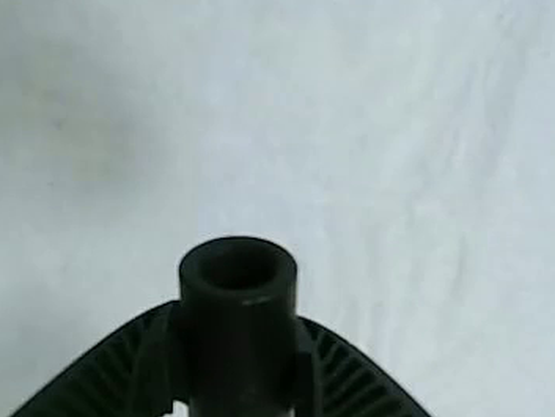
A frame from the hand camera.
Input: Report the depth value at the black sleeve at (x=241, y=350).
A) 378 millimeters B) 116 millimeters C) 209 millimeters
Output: B)
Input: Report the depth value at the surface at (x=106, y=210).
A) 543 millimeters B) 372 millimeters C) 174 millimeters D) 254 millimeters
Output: C)
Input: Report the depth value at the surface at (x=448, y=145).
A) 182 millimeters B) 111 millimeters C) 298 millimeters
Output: A)
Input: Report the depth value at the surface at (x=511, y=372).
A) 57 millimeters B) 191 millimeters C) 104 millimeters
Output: B)
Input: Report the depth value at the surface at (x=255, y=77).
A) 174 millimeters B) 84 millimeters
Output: A)
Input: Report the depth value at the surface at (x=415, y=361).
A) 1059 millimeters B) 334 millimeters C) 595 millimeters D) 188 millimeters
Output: D)
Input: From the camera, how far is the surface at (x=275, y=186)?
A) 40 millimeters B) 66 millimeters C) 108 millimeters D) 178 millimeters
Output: D)
